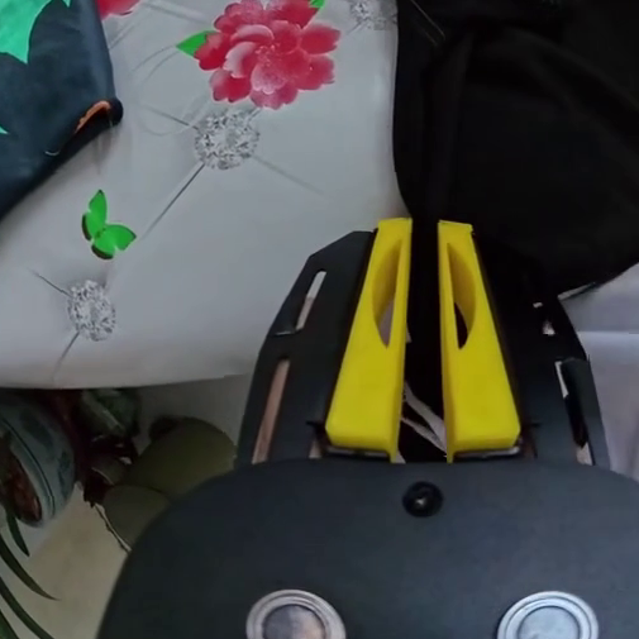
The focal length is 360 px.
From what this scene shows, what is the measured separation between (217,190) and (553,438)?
7.17 inches

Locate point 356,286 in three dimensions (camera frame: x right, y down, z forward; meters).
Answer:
(0.010, -0.009, 0.095)

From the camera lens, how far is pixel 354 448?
7.1 centimetres

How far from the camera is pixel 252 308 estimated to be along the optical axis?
0.20 meters

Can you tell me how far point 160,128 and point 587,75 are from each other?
0.897 ft

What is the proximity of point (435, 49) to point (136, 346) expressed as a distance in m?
0.24

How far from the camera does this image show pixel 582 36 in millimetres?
140

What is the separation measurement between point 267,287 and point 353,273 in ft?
0.33

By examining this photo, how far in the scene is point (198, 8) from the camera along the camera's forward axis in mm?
165

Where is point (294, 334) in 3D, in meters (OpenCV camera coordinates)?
(-0.006, 0.004, 0.088)

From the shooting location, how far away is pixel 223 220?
0.18 meters

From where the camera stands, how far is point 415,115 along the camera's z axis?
0.16m

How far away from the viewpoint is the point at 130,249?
7.50 inches

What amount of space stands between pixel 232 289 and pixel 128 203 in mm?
77

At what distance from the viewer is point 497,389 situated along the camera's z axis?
0.07 metres

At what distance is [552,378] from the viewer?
0.07m

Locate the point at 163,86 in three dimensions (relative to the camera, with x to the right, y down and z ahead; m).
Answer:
(-0.101, -0.125, 0.175)

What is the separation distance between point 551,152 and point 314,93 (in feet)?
0.49
